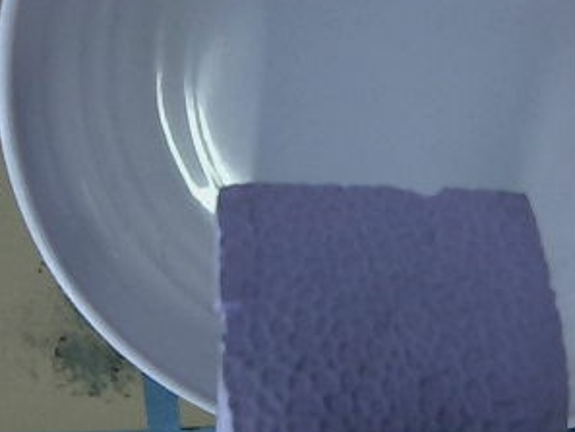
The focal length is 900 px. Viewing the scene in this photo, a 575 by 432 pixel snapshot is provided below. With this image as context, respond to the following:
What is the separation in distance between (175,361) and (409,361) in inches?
4.22

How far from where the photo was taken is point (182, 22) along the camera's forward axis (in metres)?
0.207

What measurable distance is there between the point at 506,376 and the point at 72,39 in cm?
11.8

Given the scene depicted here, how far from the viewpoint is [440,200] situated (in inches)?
6.56

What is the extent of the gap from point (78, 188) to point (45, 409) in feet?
0.299

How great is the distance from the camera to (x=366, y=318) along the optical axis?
147mm

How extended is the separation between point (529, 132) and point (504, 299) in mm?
88

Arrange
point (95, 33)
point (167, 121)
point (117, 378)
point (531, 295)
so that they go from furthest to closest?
point (117, 378) > point (167, 121) > point (95, 33) > point (531, 295)

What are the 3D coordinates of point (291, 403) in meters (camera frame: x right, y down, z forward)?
(0.001, 0.028, 0.135)

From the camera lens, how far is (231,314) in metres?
0.146

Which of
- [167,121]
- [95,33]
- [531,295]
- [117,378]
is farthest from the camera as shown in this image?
[117,378]

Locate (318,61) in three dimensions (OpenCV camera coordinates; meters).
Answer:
(0.008, -0.038, 0.216)

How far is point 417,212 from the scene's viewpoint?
164 millimetres

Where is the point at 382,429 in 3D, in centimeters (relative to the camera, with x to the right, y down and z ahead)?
(1.4, 3.2, 13.4)

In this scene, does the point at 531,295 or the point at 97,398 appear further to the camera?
the point at 97,398

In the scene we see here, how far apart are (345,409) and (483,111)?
0.368 ft

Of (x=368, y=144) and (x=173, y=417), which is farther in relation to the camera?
(x=173, y=417)

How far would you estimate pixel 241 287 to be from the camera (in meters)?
0.150

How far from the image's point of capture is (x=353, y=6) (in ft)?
0.685

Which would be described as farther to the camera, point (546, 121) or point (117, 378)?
point (117, 378)

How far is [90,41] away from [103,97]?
0.049ft

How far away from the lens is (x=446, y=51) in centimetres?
21.6

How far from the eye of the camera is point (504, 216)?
0.540ft
